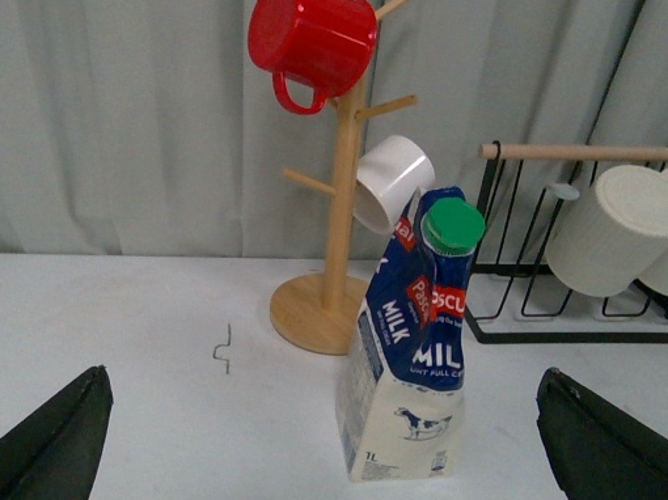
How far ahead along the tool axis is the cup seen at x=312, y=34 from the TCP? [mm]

301 mm.

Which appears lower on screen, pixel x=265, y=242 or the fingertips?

The fingertips.

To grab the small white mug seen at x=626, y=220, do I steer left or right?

Right.

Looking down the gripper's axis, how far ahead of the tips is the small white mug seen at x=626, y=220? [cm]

29.2 cm.

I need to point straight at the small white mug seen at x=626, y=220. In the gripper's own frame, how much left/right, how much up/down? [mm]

Right by 275 mm, then down by 107 mm.

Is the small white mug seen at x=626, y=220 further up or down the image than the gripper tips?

Up.

